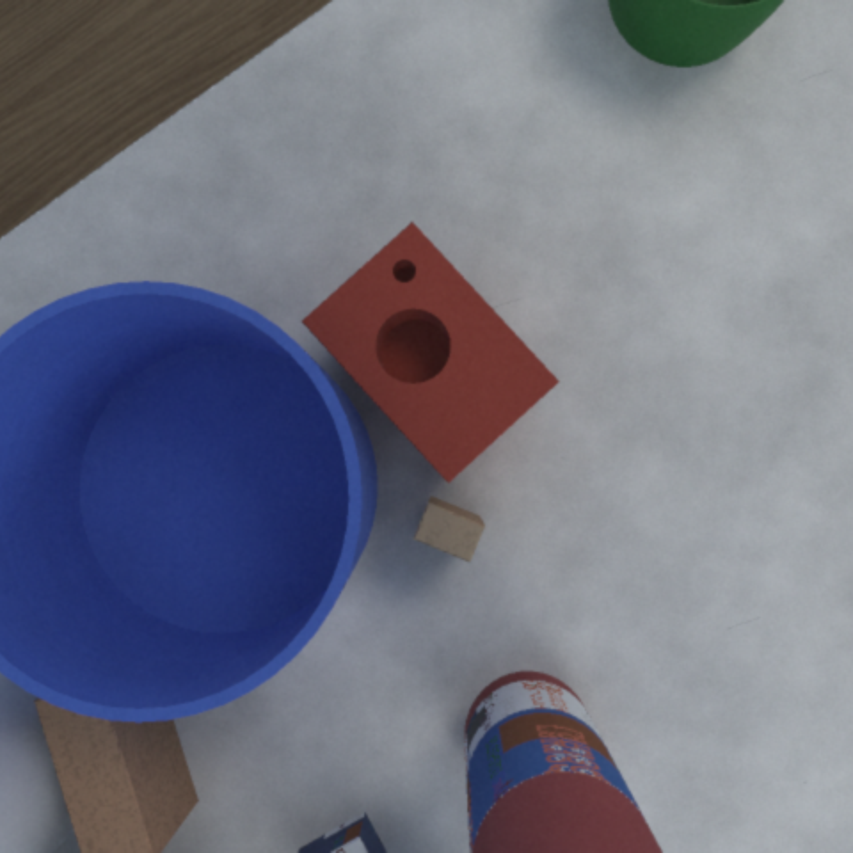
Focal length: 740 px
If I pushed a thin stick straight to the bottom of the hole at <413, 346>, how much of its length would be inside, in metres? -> about 0.023 m
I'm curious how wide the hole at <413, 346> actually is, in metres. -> about 0.029 m
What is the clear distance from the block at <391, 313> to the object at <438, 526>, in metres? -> about 0.011 m
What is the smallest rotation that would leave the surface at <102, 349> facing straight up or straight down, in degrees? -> about 88°
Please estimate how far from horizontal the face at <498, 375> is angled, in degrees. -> about 0°
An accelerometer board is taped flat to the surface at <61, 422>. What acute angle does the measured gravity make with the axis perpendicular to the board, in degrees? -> about 88°
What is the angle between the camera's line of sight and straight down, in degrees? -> about 3°
